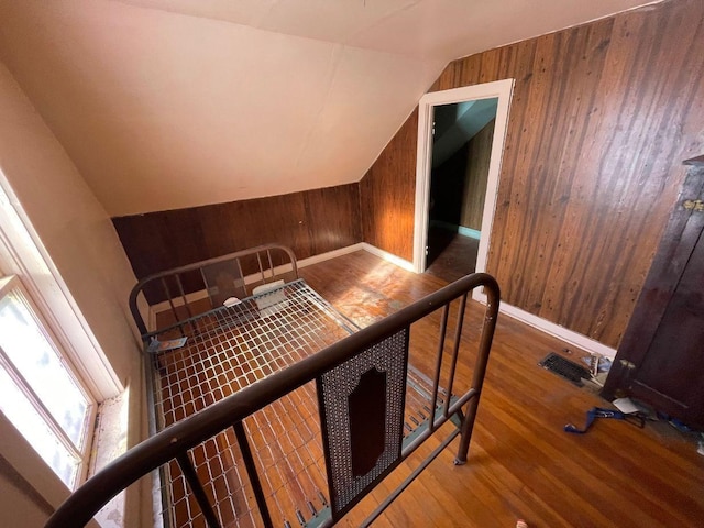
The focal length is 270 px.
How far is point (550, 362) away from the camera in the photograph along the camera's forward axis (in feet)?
6.22

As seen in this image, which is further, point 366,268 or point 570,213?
point 366,268

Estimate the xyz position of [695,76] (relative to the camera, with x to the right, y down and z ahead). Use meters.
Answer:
(1.66, -0.91, 1.29)

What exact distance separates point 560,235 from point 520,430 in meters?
1.33

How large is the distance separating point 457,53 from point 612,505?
2.83 metres

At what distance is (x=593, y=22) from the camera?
1.51 meters

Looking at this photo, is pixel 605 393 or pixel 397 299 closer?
pixel 605 393

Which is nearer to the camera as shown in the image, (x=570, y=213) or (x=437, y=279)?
(x=570, y=213)

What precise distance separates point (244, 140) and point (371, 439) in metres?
2.15

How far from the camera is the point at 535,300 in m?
2.18

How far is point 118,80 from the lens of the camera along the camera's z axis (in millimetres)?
1355

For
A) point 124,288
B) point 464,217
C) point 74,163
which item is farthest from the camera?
point 464,217

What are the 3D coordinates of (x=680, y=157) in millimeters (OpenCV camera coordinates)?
(1708, -552, 1395)

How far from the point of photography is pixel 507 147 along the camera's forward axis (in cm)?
207

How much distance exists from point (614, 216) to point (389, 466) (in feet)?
6.39

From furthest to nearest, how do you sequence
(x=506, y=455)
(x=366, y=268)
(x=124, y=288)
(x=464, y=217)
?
(x=464, y=217), (x=366, y=268), (x=124, y=288), (x=506, y=455)

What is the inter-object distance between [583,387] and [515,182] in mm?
1487

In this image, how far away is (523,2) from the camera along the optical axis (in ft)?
4.30

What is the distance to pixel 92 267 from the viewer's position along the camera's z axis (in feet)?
4.75

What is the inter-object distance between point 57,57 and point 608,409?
10.9 feet

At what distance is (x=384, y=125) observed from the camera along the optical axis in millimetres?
2715

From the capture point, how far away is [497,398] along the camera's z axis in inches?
65.8

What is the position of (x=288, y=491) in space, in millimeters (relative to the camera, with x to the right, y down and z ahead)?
(-294, 1055, 1245)
